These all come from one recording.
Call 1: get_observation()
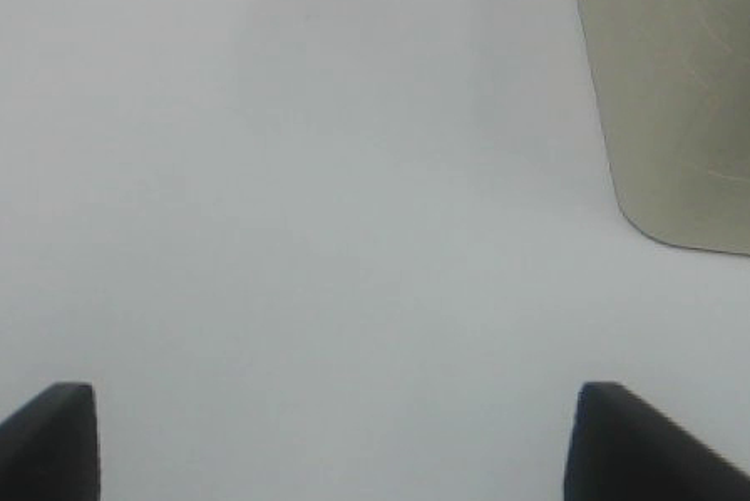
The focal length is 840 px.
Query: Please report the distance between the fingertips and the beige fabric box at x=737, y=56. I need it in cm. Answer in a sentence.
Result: I'd put it at 27.1 centimeters.
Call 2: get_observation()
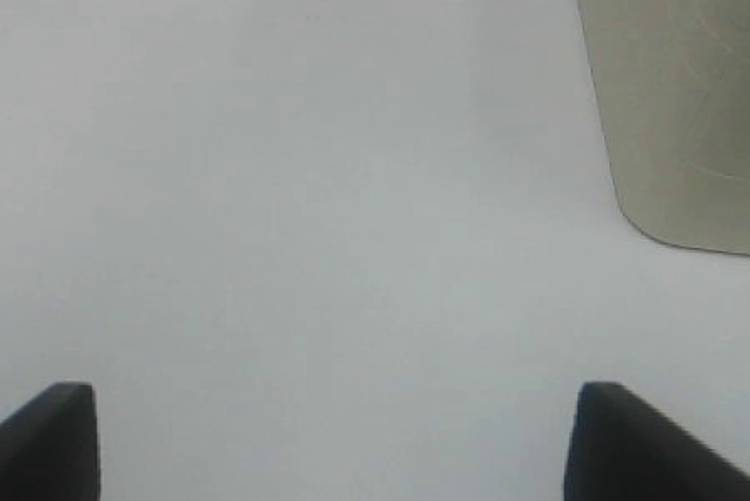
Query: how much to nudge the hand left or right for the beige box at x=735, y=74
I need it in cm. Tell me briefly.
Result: 16.0 centimeters to the right or so.
